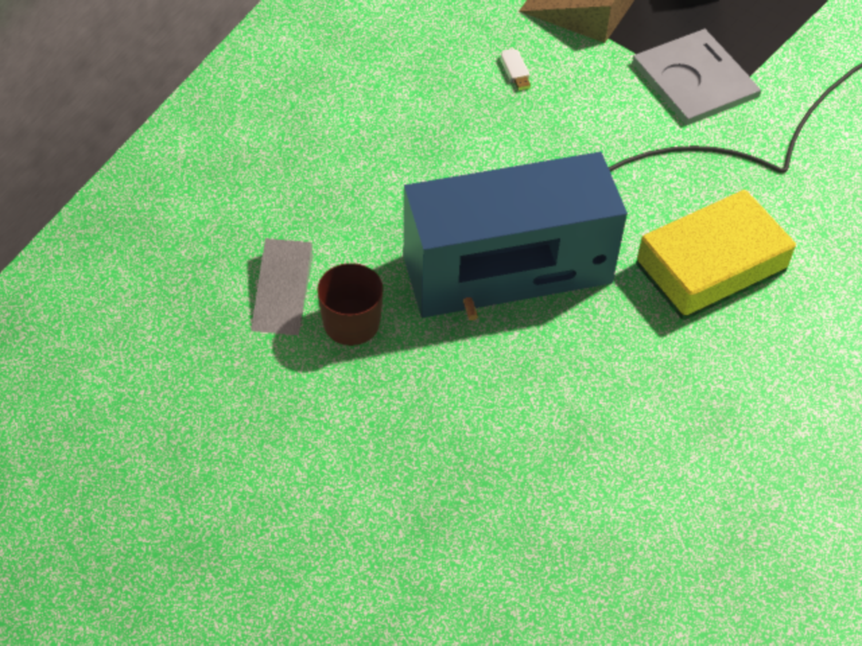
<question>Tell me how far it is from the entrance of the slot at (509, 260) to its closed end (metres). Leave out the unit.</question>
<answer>0.02</answer>
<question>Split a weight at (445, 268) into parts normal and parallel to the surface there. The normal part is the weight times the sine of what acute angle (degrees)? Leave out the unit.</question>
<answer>0</answer>
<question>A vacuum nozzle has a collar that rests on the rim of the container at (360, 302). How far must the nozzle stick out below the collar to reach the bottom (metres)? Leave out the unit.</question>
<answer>0.04</answer>
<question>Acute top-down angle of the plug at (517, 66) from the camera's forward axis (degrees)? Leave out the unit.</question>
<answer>19</answer>
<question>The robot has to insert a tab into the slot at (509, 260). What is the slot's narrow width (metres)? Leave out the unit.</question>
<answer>0.04</answer>
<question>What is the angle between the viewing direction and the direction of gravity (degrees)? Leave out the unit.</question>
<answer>36</answer>
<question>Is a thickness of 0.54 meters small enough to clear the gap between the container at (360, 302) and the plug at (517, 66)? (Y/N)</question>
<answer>N</answer>
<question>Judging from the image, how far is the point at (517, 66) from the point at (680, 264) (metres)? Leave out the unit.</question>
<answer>0.29</answer>
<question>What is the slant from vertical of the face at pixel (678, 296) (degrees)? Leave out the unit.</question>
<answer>0</answer>
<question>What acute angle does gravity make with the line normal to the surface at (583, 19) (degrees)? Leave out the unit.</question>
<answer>90</answer>
